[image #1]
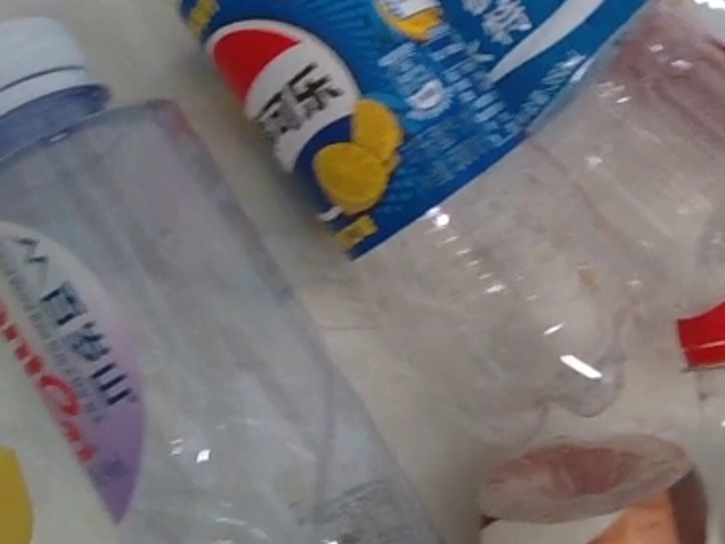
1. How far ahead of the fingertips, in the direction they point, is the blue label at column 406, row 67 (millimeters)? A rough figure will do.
107mm
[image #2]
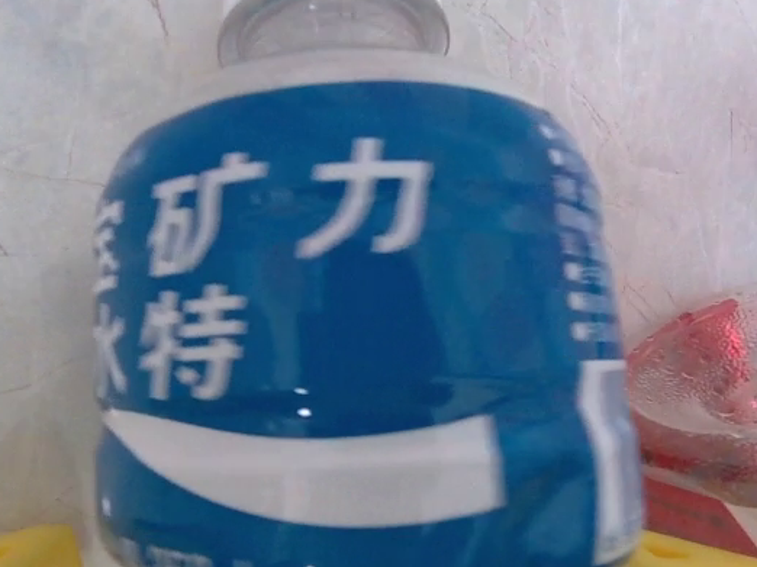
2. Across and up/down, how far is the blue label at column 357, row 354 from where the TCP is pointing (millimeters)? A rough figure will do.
Right: 3mm, then up: 47mm
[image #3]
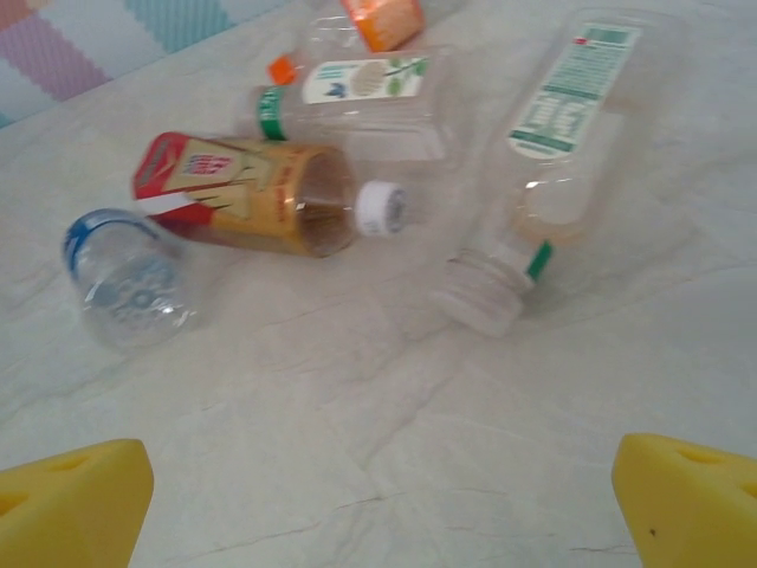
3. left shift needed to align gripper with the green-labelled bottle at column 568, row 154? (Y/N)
N
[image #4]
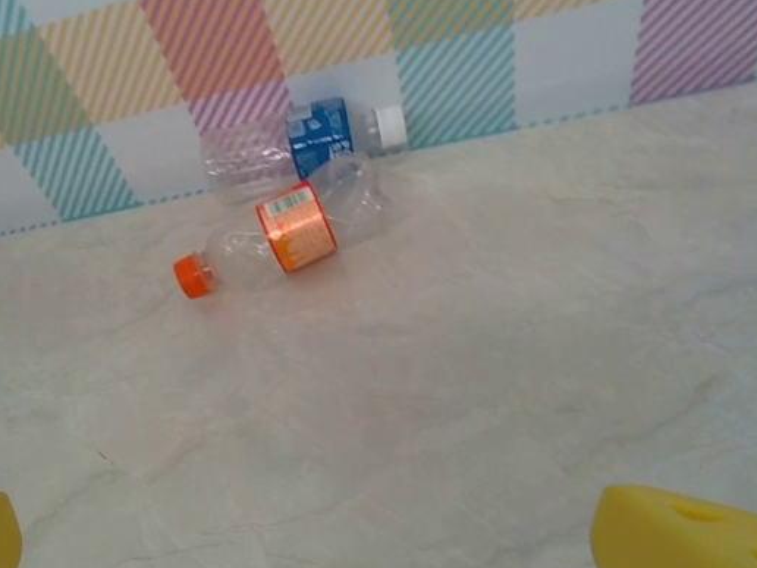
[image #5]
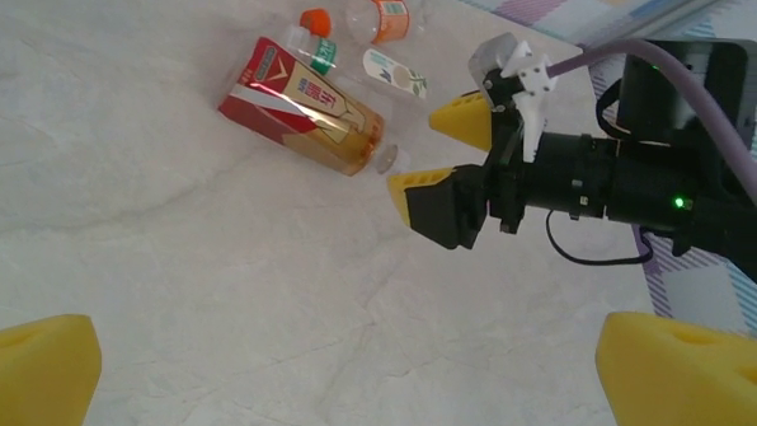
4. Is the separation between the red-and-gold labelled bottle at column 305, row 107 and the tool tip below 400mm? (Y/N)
Y
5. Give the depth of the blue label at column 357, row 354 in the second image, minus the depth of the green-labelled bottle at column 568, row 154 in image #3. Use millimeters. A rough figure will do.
-142mm
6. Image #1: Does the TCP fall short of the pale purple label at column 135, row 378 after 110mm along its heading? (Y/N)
N
